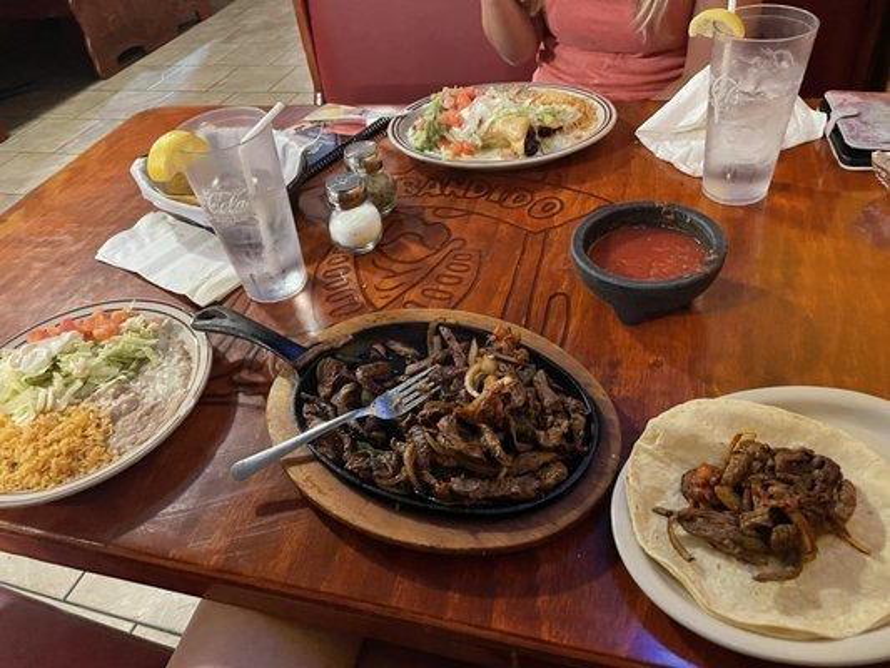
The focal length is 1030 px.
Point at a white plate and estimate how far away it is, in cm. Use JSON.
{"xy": [520, 162], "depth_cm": 119.9}
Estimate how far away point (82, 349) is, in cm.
96.2
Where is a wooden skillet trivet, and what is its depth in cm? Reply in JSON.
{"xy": [433, 523], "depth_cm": 77.5}
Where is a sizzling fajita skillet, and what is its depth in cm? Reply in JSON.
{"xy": [418, 338], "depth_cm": 92.5}
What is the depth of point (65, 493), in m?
0.835
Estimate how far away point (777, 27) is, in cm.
107.9
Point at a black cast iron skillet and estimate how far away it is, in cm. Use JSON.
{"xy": [413, 339], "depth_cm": 92.5}
